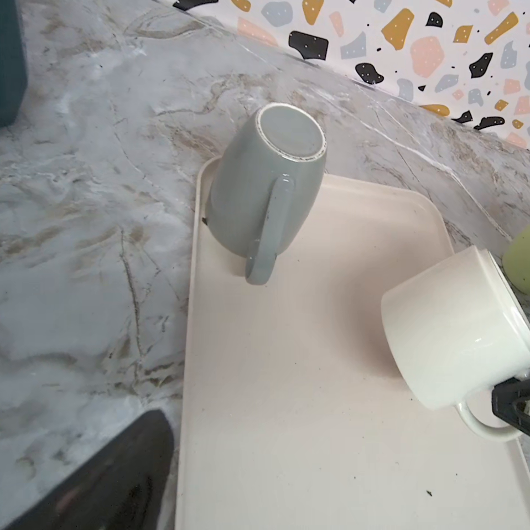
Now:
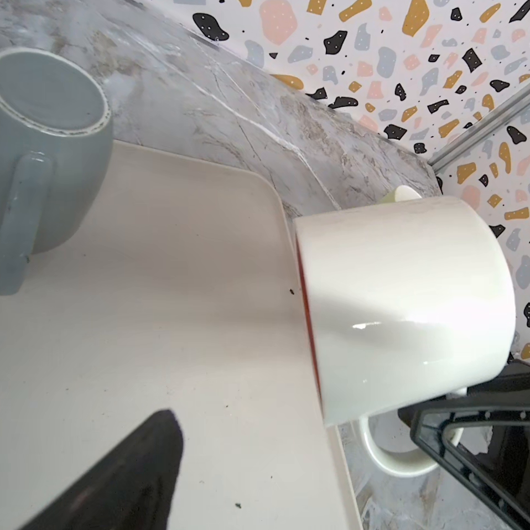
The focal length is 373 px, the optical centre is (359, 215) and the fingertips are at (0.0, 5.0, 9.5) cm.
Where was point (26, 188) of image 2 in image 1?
[278, 202]
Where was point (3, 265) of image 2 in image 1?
[262, 261]
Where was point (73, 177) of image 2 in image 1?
[301, 193]
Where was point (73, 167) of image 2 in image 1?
[302, 185]
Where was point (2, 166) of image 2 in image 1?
[264, 188]
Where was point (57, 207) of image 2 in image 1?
[292, 216]
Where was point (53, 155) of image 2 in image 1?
[294, 176]
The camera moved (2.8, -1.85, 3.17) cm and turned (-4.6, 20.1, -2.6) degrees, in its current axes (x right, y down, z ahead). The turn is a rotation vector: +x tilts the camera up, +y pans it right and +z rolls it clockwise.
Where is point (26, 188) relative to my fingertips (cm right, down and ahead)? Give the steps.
In image 1: (278, 202)
Lens distortion: small
Corrected for the turn = (278, 202) rotated by (4.6, -20.1, 2.6) degrees = (123, 160)
Parallax in x = 123 - 26 = 97 px
Pixels from centre = 123 - 359 = -236 px
Depth = (focal length * move right - pixels from centre * move ahead) / parallax = (373 * 2.8 - (-236) * 3.17) / 97 = (1044.4 - (-748.12)) / 97 = 1792.52 / 97 = 18.5 cm
Right of the camera = (x - centre x) * depth / focal length = (26 - 359) * 18.5 / 373 = -16.5 cm
Down from the camera = (y - centre y) * depth / focal length = (188 - 215) * 18.5 / 373 = -1.3 cm
Offset = (right, down, depth) - fingertips = (-16.5, -1.3, 18.5) - (0.0, 5.0, 9.5) = (-16.5, -6.3, 9.0) cm
Between the fingers? no
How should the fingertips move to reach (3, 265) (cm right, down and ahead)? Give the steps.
In image 1: (262, 261)
Lens distortion: small
Corrected for the turn = (262, 261) rotated by (4.6, -20.1, 2.6) degrees = (100, 227)
Parallax in x = 100 - 3 = 97 px
Pixels from centre = 100 - 359 = -259 px
Depth = (focal length * move right - pixels from centre * move ahead) / parallax = (373 * 2.8 - (-259) * 3.17) / 97 = (1044.4 - (-821.03)) / 97 = 1865.43 / 97 = 19.2 cm
Right of the camera: about -18.4 cm
Down from the camera: about 2.4 cm
Offset = (right, down, depth) - fingertips = (-18.4, 2.4, 19.2) - (0.0, 5.0, 9.5) = (-18.4, -2.6, 9.7) cm
Between the fingers? no
